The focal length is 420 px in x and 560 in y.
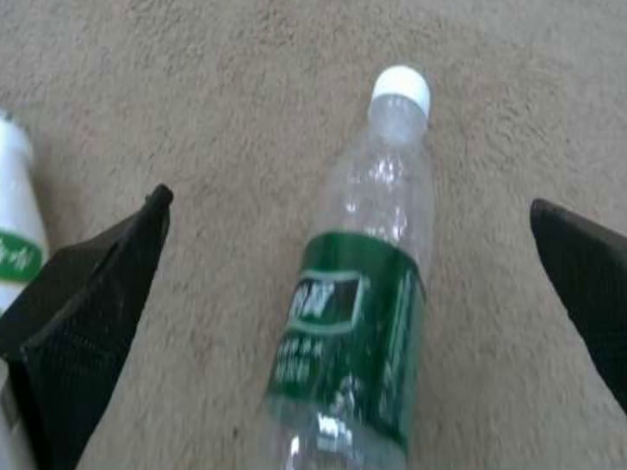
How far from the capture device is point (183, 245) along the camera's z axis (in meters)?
0.214

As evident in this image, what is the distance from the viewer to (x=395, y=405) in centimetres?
15.2

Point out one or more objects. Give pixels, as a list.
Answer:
- clear bottle [356,312]

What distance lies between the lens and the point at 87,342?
85 millimetres

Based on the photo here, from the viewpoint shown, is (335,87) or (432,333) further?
(335,87)

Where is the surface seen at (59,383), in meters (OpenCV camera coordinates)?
(-0.046, 0.020, 0.077)

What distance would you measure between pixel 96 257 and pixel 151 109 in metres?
0.164

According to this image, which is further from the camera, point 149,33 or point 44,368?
point 149,33

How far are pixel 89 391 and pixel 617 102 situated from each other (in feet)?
0.984

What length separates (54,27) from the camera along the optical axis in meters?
0.260

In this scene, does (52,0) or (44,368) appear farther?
(52,0)

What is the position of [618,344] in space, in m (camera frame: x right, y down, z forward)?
(0.064, 0.017, 0.086)

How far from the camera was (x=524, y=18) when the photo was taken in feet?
0.905

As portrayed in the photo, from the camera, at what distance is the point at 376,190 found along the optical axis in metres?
0.181

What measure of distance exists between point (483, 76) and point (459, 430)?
0.161 metres

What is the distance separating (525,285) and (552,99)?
0.325 feet

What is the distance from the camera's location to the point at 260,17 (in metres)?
0.269

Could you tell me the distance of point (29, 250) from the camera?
19.2 centimetres
